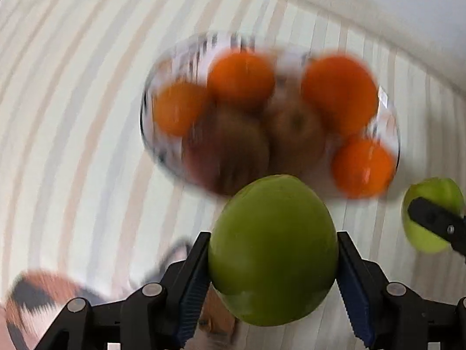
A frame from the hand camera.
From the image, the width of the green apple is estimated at 0.05 meters.
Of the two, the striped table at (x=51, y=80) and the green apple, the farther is the striped table.
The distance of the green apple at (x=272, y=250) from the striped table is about 0.30 meters.
